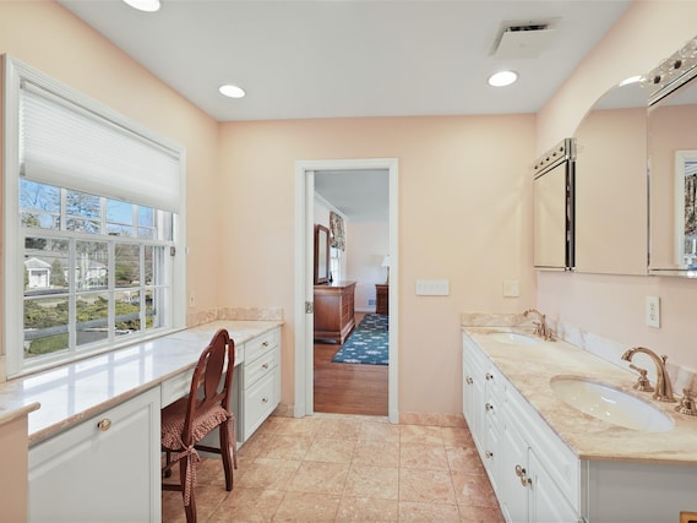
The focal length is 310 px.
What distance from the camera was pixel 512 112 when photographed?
2.43 m

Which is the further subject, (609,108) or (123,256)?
(123,256)

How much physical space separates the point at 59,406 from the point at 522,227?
2.84 meters

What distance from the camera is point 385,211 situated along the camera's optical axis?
7244 mm

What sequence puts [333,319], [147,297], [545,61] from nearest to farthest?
1. [545,61]
2. [147,297]
3. [333,319]

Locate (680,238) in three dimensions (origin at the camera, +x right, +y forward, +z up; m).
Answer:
(1.25, 1.11, 0.09)

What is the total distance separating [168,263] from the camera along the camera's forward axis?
235 centimetres

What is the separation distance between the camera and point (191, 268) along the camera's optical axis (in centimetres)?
250

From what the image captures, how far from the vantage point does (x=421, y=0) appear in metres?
1.45

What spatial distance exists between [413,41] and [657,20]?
3.48 feet

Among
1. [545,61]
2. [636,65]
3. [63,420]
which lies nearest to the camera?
[63,420]

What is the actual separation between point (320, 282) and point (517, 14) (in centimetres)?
458

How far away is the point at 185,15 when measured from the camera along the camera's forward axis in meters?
1.60

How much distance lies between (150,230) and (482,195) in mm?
2483

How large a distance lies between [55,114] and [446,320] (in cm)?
266

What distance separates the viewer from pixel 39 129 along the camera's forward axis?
148cm

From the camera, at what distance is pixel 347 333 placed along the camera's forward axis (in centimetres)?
563

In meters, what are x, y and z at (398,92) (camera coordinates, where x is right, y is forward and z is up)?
(0.37, 2.23, 1.21)

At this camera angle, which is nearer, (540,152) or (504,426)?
(504,426)

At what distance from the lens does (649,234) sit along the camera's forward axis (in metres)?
1.26

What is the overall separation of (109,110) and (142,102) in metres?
0.30

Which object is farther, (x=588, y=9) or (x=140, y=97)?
(x=140, y=97)

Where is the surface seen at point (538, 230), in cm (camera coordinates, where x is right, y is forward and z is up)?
(145, 231, 23)
